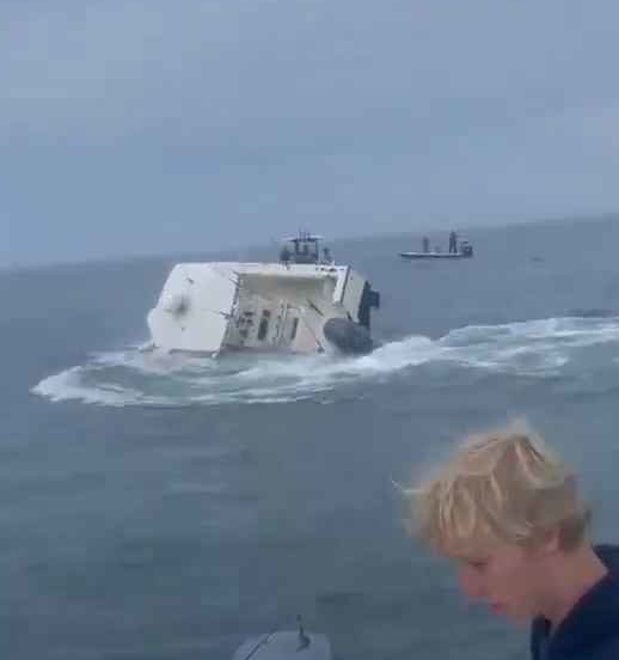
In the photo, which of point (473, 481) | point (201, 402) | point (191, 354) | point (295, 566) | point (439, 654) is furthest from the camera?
point (191, 354)

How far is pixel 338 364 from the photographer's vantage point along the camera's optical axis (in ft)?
121

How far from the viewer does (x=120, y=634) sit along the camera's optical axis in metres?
13.2

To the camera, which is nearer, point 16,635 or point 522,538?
point 522,538

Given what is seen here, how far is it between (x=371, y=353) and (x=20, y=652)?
2618 centimetres

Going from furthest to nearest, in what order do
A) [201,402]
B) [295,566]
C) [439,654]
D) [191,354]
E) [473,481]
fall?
[191,354]
[201,402]
[295,566]
[439,654]
[473,481]

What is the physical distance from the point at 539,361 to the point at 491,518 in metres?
33.4

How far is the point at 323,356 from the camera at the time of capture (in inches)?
1497

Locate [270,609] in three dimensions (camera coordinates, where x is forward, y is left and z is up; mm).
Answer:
(13938, 479, -3456)

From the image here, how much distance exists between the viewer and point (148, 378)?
1431 inches

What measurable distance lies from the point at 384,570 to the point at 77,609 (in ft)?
13.0

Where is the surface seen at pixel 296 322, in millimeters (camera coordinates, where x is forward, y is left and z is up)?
(40394, 453, 282)

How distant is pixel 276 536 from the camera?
17.4 metres

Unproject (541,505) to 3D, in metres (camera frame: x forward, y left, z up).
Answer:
(2.32, -0.48, -0.37)

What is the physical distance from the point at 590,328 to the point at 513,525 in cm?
4288

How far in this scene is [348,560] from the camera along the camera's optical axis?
15524 mm

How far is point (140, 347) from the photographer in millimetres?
47587

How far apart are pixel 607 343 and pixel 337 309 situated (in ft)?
30.9

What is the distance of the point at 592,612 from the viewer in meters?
2.33

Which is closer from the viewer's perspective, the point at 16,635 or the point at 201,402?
the point at 16,635

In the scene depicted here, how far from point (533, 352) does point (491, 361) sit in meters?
2.47

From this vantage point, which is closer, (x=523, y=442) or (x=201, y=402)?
(x=523, y=442)

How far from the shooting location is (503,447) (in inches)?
93.2
